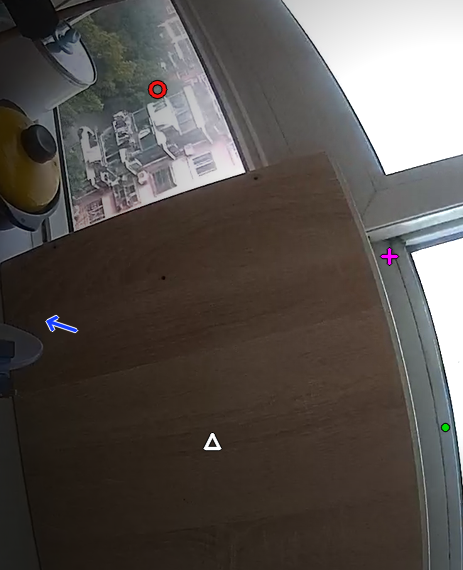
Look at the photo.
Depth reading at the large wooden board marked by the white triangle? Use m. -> 0.390
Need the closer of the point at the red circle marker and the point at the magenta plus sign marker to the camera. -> point at the magenta plus sign marker
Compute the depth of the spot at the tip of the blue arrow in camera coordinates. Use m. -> 0.455
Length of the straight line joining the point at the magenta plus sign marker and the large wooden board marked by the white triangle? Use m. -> 0.281
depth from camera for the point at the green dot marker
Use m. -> 0.420
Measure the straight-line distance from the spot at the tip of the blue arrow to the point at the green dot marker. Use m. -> 0.458
